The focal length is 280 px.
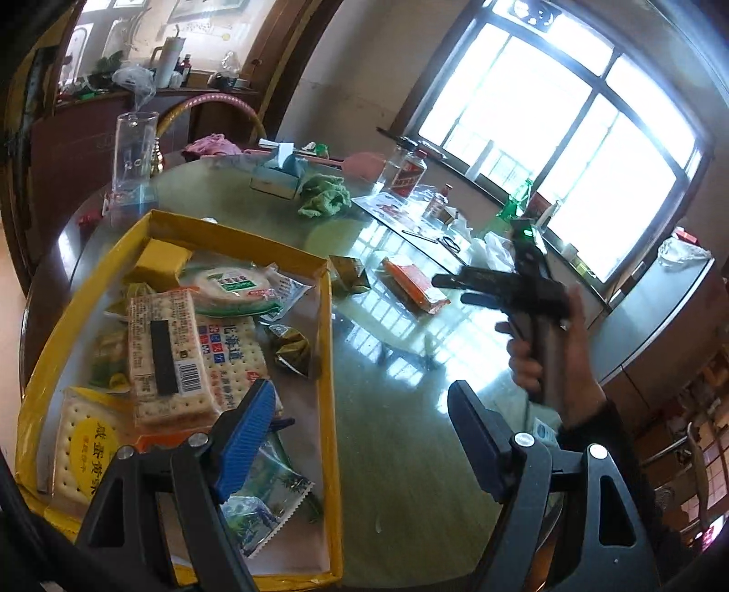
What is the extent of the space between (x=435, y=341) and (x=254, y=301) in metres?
0.284

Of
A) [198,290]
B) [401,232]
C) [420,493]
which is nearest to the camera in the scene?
[198,290]

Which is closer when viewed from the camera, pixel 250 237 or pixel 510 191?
pixel 250 237

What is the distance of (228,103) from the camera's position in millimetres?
1053

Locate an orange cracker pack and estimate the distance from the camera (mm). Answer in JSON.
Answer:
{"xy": [413, 285], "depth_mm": 433}

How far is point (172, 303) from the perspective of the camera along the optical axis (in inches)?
7.28

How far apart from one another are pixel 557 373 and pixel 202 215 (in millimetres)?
506

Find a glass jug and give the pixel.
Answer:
(132, 150)

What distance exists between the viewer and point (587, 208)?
1.269 metres

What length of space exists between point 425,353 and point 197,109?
151.3 centimetres

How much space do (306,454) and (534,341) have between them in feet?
0.838

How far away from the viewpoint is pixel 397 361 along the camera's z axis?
36.0cm

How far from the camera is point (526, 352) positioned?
0.880 ft

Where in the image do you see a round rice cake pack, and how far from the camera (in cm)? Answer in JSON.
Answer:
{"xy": [228, 285], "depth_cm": 24.1}

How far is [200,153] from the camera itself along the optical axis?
52.2cm

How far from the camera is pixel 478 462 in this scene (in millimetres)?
77

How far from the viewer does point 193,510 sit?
1.78 inches

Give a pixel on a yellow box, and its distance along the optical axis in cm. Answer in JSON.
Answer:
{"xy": [325, 360], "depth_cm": 24.0}

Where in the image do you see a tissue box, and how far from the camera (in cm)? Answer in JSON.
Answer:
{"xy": [278, 176], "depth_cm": 45.6}

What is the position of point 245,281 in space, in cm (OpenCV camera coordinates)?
(-11.2, -2.6, 25.5)

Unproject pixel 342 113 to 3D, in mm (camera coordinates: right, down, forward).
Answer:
(-127, -1329, 1587)

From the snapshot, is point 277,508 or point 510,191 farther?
point 510,191

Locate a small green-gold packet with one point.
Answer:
[349, 273]
